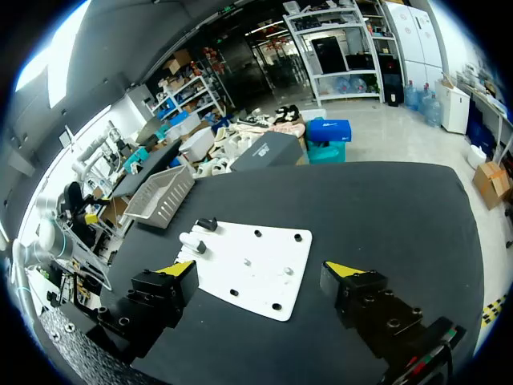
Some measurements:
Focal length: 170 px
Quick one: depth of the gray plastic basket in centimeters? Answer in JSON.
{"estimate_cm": 72.8}
